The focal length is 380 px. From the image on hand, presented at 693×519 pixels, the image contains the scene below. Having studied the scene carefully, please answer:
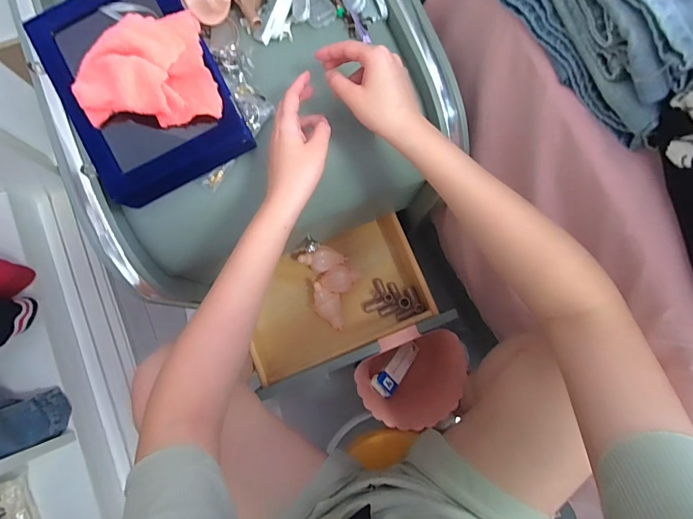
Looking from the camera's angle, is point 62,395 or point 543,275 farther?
point 62,395

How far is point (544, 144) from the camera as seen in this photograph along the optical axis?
16.06 inches

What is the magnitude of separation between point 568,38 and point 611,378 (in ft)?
0.984

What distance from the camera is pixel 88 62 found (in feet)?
1.201

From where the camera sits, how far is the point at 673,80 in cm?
30.0

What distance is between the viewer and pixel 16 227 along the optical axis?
2.635 feet

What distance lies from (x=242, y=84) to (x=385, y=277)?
444 millimetres

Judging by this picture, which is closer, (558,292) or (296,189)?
(558,292)

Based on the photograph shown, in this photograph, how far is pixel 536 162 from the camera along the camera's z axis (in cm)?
42.6

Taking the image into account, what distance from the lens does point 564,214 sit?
1.387 ft

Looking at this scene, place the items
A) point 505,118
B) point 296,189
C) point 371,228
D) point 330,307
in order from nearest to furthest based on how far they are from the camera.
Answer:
point 296,189
point 505,118
point 330,307
point 371,228

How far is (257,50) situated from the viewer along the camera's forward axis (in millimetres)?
458

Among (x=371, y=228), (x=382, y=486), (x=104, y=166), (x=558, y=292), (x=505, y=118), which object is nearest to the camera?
(x=558, y=292)

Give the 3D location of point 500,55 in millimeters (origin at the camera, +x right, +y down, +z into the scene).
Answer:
(170, -225, 424)

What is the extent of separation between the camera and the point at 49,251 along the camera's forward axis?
2.819 feet

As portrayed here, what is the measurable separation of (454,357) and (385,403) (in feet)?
0.483

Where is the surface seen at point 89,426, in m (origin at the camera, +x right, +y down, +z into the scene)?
(-0.518, 0.338, 0.775)

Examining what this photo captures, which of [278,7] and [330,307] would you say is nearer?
[278,7]

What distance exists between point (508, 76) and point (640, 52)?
0.143m

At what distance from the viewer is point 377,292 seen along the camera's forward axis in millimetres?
745

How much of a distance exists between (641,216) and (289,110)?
1.118 feet

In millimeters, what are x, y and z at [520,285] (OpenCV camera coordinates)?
(150, 23, 331)

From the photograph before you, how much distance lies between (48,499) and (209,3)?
2.873 ft
